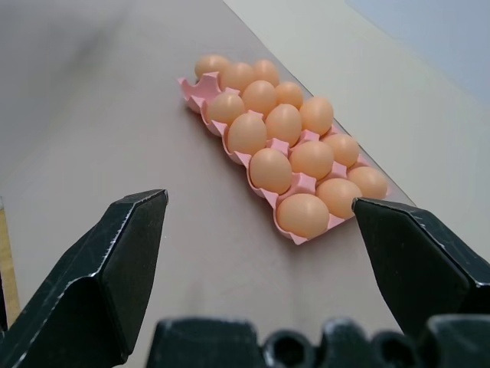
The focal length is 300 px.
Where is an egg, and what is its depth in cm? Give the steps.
Position in the image: (302, 215)
Endpoints: (278, 207), (327, 221)
Apparent span = √((327 - 278)² + (221 - 207)²) = 51 px
Real span ≈ 4.2 cm
Depth = focal length · real span / apparent span = 300 · 4.2 / 51 = 24.7 cm
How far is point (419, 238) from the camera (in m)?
0.068
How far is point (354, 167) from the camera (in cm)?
32.5
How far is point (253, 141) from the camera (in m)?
0.287
